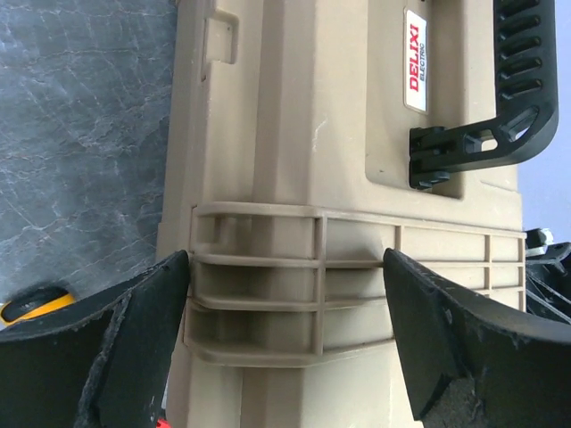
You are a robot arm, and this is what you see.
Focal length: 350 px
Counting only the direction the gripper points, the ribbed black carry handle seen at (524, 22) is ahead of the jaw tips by 10.3 cm.
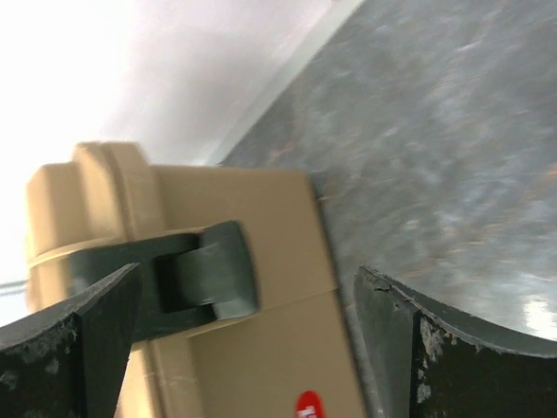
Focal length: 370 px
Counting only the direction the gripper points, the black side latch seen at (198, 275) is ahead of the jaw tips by 2.4 cm.
